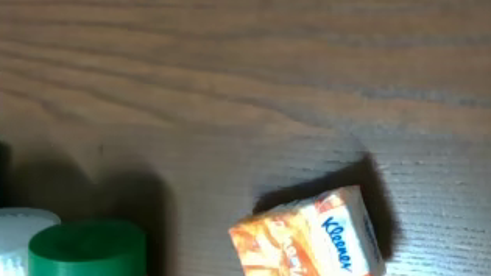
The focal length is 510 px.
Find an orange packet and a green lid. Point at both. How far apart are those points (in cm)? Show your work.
Orange packet: at (304, 244), depth ≈ 25.7 cm
Green lid: at (86, 253), depth ≈ 28.5 cm
Gap in the image plane ≈ 12.5 cm
Depth gap = 28.5 − 25.7 = 2.8 cm
Straight-line distance = √(gap in the image plane² + depth gap²) = √(12.5² + 2.8²) = 12.8 cm
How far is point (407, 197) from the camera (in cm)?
26.5
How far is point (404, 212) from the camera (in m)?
0.267
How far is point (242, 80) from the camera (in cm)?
28.4
